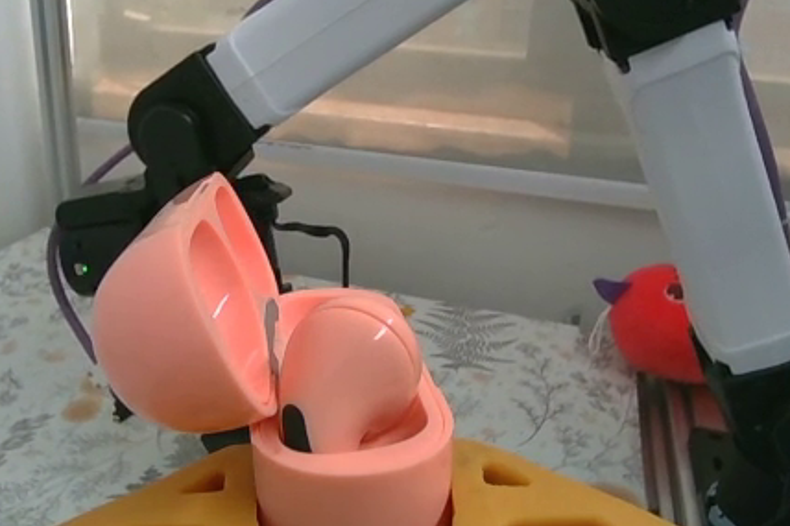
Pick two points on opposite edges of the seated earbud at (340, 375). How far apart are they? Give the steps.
Real span ≈ 1.5 cm
Endpoints: (281, 375), (421, 375)
Apparent span = 421 - 281 = 140 px
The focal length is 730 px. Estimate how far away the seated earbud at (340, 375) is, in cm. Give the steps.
Depth = focal length · real span / apparent span = 730 · 1.5 / 140 = 7.8 cm
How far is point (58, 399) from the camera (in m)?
0.580
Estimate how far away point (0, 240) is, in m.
0.894
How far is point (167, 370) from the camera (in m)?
0.068
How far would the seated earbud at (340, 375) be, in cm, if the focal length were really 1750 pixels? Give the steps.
Depth = focal length · real span / apparent span = 1750 · 1.5 / 140 = 18.8 cm
